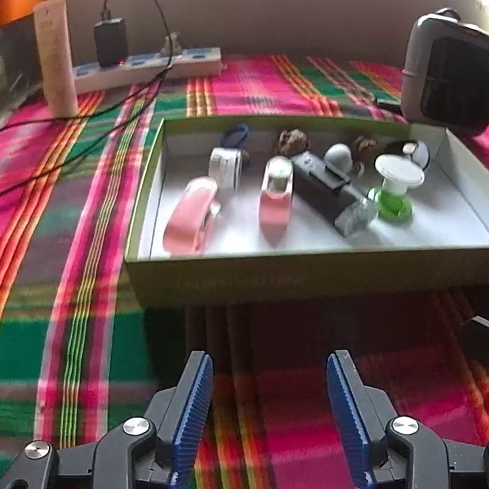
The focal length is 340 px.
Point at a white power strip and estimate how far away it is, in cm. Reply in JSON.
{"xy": [196, 61], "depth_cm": 37.8}
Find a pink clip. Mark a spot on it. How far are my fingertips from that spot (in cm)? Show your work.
Where the fingertips would meet: at (267, 362), depth ~ 13.1 cm
Pink clip: at (192, 217), depth ~ 17.2 cm
Ahead = object depth - fingertip depth = 17.2 - 13.1 = 4.1 cm
Right of the fingertips ~ -3.9 cm
Down from the fingertips ~ -6.3 cm
Straight-line distance = sqrt(ahead**2 + right**2 + down**2) = sqrt(4.1**2 + (-3.9)**2 + (-6.3)**2) = 8.5 cm
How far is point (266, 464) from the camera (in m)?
0.121
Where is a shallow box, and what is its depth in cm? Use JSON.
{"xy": [465, 234], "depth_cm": 21.6}
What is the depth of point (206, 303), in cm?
16.1
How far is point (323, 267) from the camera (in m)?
0.152
